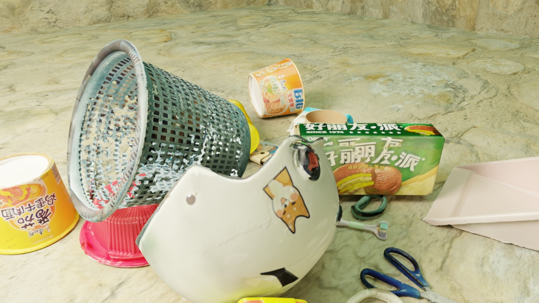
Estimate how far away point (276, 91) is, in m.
0.96
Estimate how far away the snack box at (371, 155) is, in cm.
67.3
